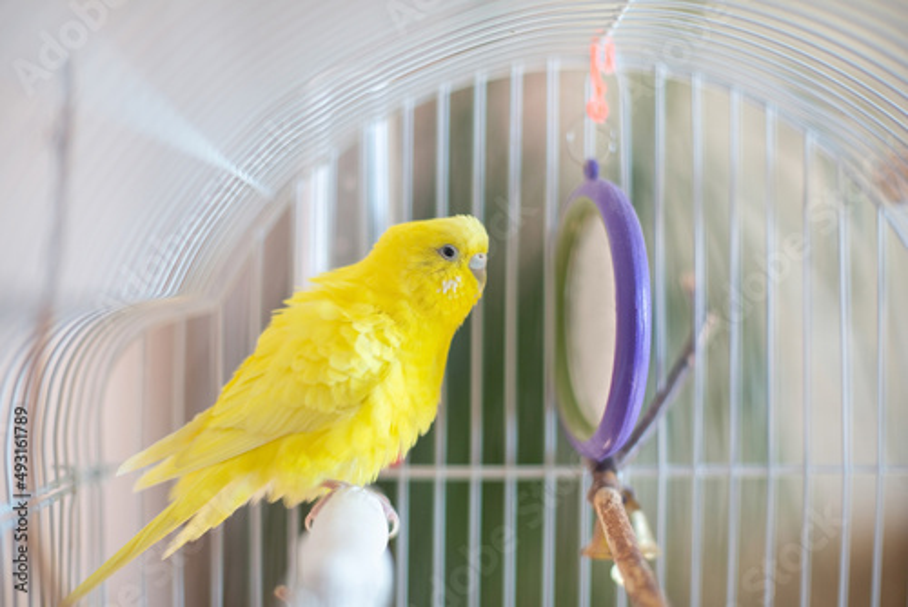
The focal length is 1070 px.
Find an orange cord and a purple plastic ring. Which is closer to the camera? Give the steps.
Orange cord: at (596, 77), depth: about 35.4 cm
Purple plastic ring: at (625, 320), depth: about 31.4 cm
Depths: 31.4 < 35.4
Closer to the camera: purple plastic ring
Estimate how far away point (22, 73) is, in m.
0.286
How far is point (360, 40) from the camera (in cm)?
31.8
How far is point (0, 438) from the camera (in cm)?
29.7
